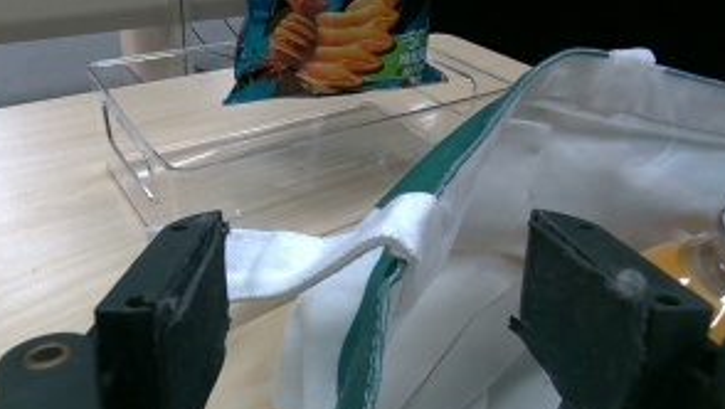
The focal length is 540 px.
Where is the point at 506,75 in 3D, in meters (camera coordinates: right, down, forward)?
(0.164, -0.149, 0.624)

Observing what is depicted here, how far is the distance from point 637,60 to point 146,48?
1.831 meters

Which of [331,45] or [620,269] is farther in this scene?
[331,45]

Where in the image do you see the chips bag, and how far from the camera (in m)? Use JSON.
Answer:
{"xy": [334, 8], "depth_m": 0.364}

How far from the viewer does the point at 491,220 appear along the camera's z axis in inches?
10.89

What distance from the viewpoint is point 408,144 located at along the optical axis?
1.472ft

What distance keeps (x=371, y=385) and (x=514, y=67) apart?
1.961 feet

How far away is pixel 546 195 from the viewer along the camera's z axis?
27.8 centimetres

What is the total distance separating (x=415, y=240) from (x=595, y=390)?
0.201 feet

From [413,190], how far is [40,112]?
40.0 centimetres

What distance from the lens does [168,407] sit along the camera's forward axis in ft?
0.225

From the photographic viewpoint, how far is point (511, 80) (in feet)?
2.025

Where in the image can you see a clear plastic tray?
[181,146]

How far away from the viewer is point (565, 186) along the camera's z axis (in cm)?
27.7

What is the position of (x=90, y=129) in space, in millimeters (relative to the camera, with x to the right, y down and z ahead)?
(-221, -61, 420)

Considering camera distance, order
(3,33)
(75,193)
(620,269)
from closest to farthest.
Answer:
(620,269) → (75,193) → (3,33)

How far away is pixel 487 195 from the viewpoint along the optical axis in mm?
268

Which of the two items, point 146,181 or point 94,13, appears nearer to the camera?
point 146,181

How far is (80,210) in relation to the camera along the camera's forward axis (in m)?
0.331
